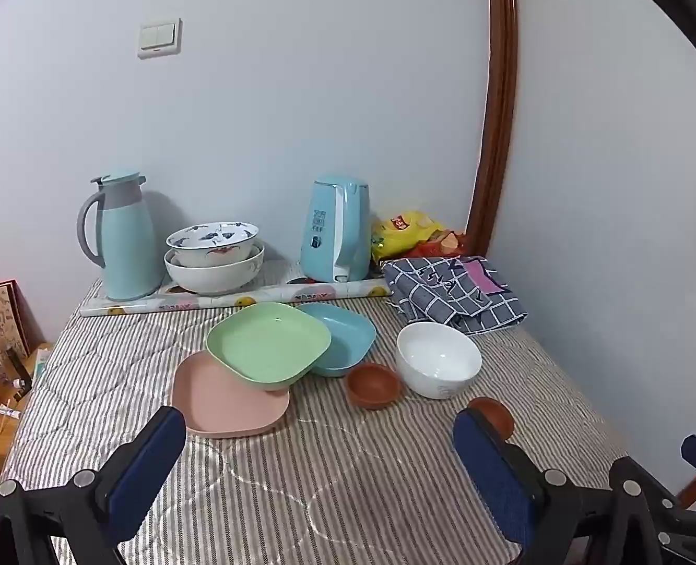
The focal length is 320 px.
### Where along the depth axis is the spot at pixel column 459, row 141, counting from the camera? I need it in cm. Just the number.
75.5

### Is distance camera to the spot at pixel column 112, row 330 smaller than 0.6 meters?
Yep.

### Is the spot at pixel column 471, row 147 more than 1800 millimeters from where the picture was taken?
Nope.

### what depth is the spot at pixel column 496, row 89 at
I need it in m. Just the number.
0.667

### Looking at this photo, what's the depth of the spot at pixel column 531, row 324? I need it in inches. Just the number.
28.1

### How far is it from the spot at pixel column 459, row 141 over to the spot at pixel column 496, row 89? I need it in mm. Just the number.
193

